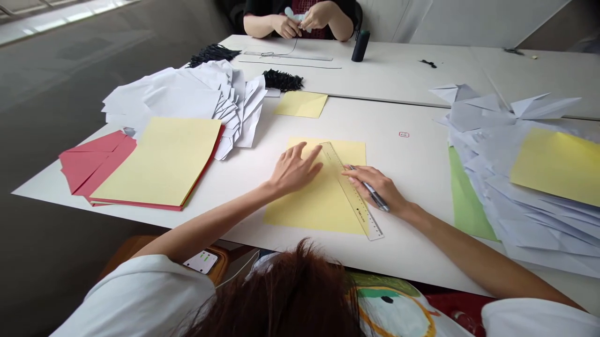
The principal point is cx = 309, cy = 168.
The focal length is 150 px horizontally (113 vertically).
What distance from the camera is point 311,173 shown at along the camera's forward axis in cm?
31.0

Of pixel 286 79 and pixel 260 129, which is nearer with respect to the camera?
pixel 260 129

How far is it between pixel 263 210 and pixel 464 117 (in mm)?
651

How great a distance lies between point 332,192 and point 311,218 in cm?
8.6

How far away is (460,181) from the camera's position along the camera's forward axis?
1.137ft

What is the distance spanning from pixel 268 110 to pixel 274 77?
6.51 inches

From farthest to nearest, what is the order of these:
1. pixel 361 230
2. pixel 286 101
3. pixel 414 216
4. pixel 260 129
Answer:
1. pixel 286 101
2. pixel 260 129
3. pixel 361 230
4. pixel 414 216

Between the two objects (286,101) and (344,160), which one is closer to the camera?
(344,160)

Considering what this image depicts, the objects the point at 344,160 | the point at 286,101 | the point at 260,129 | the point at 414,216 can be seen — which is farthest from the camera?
the point at 286,101

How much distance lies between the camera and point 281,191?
0.933ft

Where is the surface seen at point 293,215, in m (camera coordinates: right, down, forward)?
(-0.033, 0.128, 0.305)

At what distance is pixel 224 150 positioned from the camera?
15.13 inches

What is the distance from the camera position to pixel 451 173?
14.13 inches

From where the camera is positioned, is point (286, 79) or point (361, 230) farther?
point (286, 79)

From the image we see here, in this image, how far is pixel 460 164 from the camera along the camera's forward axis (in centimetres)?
36.7

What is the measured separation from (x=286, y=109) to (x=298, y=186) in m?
0.353

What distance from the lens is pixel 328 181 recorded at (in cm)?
34.4

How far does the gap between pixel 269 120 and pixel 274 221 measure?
0.378 meters

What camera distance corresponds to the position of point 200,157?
0.373 metres

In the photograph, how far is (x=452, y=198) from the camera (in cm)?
33.1

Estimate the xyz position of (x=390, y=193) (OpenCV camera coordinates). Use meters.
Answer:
(0.144, 0.060, 0.264)

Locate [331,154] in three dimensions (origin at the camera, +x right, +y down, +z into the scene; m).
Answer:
(0.058, -0.047, 0.385)

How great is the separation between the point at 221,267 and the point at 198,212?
418 millimetres
